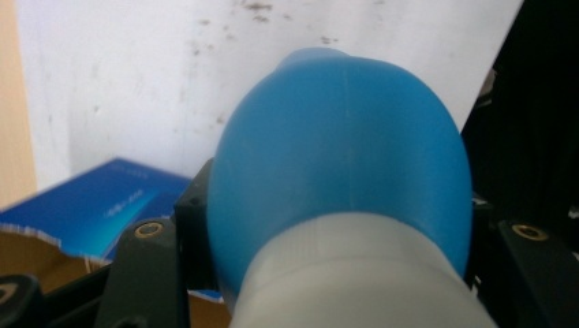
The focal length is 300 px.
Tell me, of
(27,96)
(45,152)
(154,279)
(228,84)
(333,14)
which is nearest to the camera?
(154,279)

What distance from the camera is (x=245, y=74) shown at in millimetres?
319

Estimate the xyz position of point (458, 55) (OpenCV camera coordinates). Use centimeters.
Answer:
(16.4, -10.6, 28.7)

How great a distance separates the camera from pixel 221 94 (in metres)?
0.330

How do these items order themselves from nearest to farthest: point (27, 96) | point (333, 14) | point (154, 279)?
point (154, 279) → point (333, 14) → point (27, 96)

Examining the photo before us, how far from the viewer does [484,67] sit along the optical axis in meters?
0.289

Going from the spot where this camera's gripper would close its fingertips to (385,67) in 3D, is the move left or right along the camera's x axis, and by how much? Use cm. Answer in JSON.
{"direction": "right", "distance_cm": 1.9}

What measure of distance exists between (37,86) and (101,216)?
0.697 feet

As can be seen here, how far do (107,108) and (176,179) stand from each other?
118 millimetres

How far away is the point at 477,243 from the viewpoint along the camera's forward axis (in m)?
0.087

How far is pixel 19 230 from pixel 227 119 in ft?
0.673

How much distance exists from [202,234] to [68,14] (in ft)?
1.184

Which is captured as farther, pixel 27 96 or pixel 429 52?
pixel 27 96

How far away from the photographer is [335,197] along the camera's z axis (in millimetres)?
74

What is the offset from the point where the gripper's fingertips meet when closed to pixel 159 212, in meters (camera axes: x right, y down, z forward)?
(-0.140, 0.041, 0.182)

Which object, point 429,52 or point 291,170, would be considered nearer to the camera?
point 291,170

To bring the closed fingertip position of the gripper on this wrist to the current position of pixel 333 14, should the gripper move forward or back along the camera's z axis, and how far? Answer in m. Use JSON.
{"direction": "forward", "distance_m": 0.174}

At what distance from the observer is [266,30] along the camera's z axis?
0.300m

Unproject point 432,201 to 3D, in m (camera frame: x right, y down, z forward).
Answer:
(0.037, 0.010, 0.076)

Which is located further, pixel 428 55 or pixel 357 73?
pixel 428 55

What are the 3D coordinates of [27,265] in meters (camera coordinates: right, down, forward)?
(-0.256, 0.099, 0.288)

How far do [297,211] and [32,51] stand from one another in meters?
0.424

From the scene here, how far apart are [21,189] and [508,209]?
725mm

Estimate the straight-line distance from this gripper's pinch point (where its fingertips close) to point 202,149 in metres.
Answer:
0.271

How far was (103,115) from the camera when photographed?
35.8 centimetres

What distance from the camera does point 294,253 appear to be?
0.201ft

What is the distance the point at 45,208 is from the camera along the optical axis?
0.259 metres
